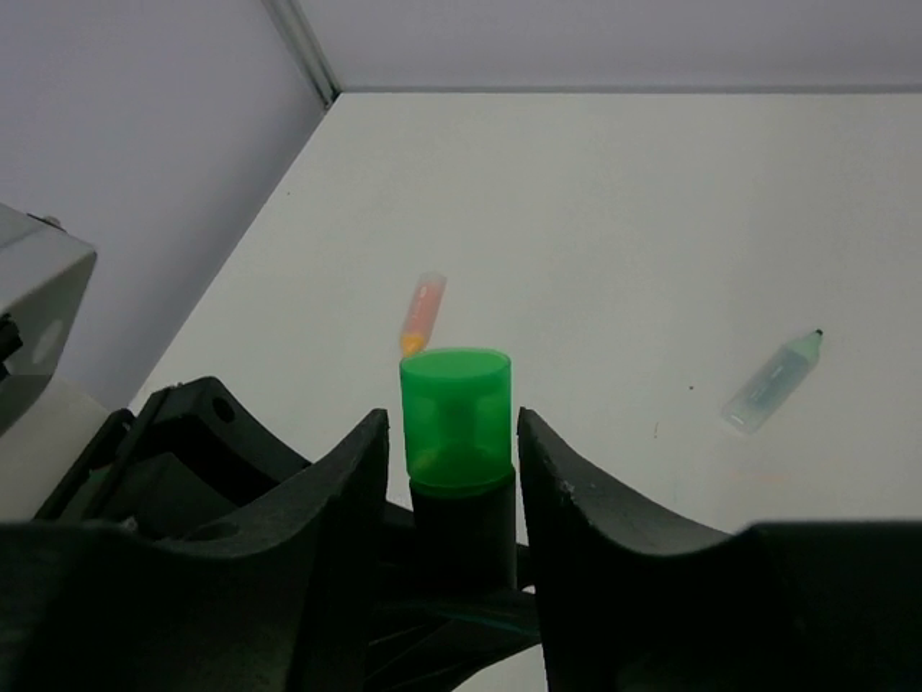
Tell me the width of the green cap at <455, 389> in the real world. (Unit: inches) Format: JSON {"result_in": 1.0}
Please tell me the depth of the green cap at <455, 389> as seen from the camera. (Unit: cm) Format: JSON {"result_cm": 13.1}
